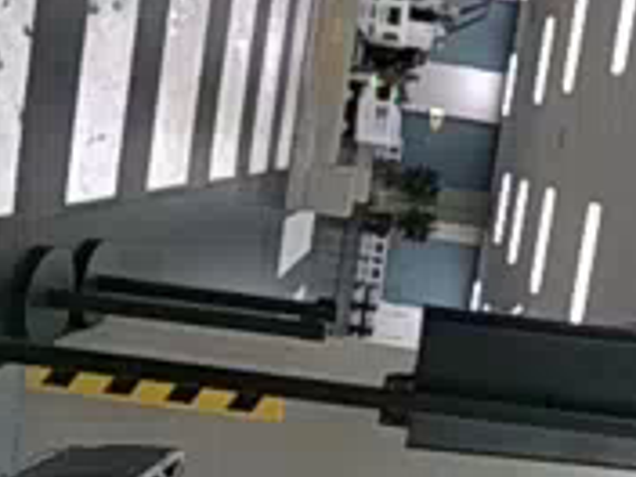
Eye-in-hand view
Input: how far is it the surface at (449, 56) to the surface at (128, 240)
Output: 629 cm.
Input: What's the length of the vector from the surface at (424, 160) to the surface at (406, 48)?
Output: 147 cm.
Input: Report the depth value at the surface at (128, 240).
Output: 317 cm.
